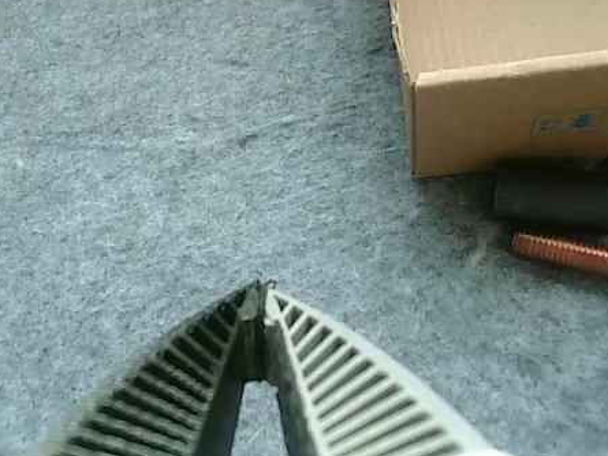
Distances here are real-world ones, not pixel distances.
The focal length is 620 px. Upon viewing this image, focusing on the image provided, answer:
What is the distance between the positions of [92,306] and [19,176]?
65 millimetres

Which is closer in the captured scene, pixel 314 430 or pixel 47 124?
pixel 314 430

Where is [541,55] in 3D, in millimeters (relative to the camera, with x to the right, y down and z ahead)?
(80, -59, 208)

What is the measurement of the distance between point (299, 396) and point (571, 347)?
0.340 ft

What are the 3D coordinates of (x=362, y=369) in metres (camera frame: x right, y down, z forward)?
(0.010, 0.023, 0.104)

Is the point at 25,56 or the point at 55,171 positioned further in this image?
the point at 25,56

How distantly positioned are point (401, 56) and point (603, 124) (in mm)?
61

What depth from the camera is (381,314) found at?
0.604 feet

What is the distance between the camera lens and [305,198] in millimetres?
205

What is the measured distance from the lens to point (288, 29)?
0.237 meters

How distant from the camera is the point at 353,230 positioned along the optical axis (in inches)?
7.75

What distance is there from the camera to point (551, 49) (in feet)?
0.683

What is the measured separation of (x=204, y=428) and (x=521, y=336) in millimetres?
111

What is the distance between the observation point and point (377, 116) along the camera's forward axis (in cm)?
21.3

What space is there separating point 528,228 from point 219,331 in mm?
106

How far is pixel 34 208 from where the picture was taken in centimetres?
22.5

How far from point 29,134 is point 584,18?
0.208 m

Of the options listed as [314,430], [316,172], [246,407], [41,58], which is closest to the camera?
[314,430]

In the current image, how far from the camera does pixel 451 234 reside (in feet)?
0.624

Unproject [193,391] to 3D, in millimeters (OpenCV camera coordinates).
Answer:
(-18, 26, 99)

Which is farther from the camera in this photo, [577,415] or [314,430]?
[577,415]

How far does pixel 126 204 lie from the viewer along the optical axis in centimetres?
21.8

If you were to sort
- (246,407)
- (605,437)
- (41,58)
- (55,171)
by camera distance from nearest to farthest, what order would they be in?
(605,437) < (246,407) < (55,171) < (41,58)
